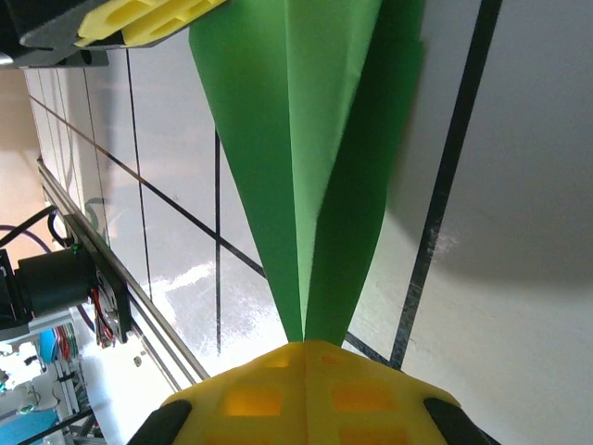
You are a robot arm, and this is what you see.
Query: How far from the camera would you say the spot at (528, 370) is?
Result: Approx. 7.8 cm
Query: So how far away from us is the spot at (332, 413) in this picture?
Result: Approx. 5.9 cm
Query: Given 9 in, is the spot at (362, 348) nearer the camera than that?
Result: Yes
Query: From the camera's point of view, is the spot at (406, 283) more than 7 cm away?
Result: Yes
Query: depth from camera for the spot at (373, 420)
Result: Approx. 5.8 cm
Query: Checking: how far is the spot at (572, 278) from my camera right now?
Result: Approx. 6.8 cm
